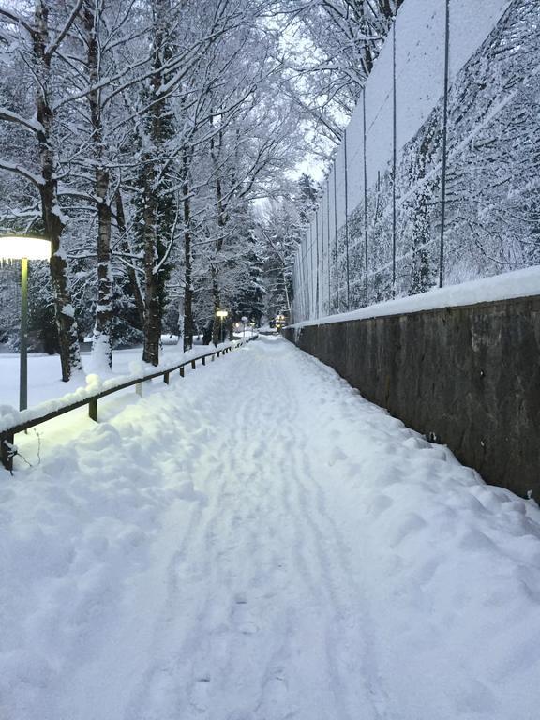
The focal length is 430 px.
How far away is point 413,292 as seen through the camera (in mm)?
6512

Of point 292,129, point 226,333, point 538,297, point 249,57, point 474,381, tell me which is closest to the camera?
point 538,297

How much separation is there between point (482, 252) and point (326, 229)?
12983mm

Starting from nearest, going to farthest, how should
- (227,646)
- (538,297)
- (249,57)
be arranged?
(227,646), (538,297), (249,57)

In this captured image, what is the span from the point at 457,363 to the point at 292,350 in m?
25.1

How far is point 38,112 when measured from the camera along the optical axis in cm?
977

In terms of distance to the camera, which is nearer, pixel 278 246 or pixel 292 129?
pixel 292 129

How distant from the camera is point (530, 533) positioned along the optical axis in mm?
2869

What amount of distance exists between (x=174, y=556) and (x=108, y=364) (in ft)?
28.7

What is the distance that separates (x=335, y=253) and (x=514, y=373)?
12058mm

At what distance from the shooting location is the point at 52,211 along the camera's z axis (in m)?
10.1

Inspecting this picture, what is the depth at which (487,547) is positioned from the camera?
2.69 meters

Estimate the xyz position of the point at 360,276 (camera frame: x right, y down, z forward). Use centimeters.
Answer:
(222, -206, 1055)

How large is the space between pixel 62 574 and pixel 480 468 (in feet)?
11.4

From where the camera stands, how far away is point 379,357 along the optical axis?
25.4ft

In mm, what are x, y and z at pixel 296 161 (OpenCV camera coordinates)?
(1404, -10418, 22562)

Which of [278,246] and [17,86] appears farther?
[278,246]

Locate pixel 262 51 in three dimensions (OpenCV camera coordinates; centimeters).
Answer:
(-23, -1012, 1406)

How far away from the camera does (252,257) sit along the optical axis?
48.7m

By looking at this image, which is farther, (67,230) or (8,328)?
(8,328)

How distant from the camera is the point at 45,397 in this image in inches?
337

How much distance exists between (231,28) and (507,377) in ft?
38.1

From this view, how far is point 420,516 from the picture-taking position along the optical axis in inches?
126
